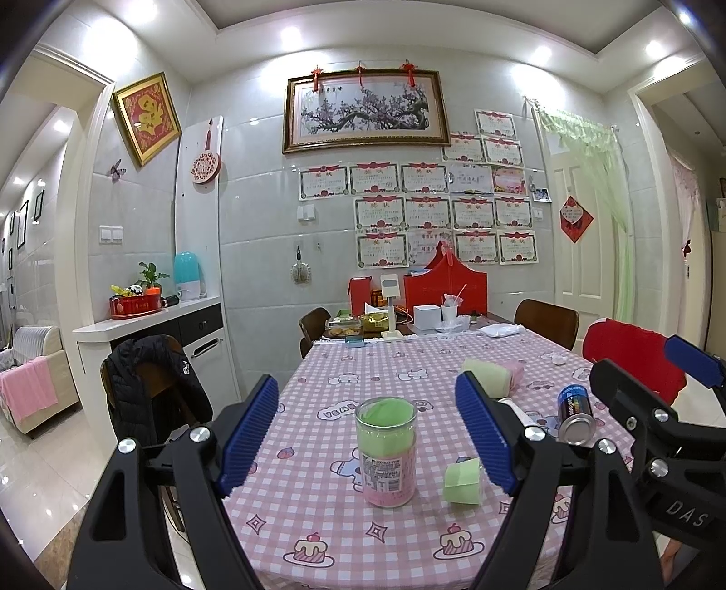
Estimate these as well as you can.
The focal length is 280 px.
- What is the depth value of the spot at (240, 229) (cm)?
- 150 centimetres
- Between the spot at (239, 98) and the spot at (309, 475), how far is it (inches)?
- 81 inches
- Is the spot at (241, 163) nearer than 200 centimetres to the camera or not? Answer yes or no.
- Yes
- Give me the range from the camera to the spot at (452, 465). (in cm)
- 29 centimetres
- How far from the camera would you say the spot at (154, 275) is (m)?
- 1.17 metres
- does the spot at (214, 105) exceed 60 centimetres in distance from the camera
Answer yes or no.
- Yes
